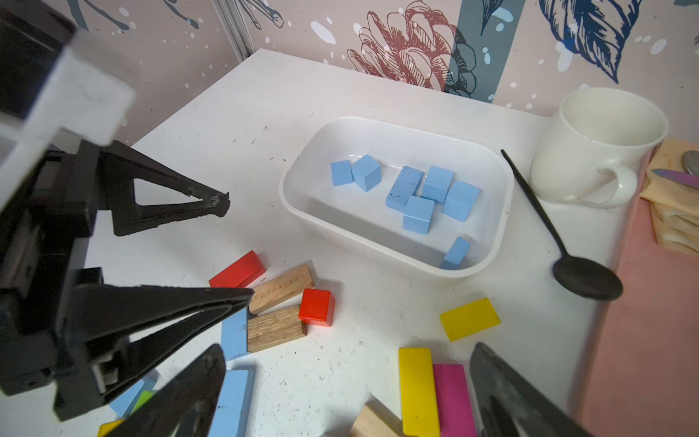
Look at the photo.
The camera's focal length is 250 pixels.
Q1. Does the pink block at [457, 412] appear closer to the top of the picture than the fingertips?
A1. no

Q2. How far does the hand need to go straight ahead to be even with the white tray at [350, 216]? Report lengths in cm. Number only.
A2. 23.7

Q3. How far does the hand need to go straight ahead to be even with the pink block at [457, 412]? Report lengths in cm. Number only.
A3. 5.2

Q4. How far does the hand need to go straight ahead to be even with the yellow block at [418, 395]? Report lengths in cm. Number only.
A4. 5.8

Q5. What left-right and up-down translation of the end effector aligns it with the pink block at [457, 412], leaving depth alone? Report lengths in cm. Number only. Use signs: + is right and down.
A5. +9.0, +13.9

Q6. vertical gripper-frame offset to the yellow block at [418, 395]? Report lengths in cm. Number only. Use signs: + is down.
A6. +12.7

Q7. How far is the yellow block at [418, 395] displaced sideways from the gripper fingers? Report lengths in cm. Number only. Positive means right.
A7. +5.8

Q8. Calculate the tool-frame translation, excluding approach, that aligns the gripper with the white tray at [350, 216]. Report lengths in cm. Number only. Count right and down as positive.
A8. +0.2, +6.2

